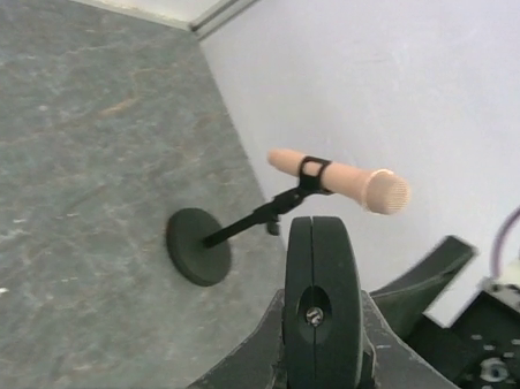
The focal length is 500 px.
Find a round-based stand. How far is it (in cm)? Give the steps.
Location: (203, 264)
Opposite edges: (181, 209), (214, 283)
Span in pixels = sqrt((214 - 181)^2 + (283 - 209)^2) = 81 px
Actual span ≈ 11.2 cm
Distance = focal length * actual span / span in pixels = 500 * 11.2 / 81 = 69.1 cm
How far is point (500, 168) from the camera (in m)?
0.784
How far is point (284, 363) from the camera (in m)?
0.092
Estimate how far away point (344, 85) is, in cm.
86.0
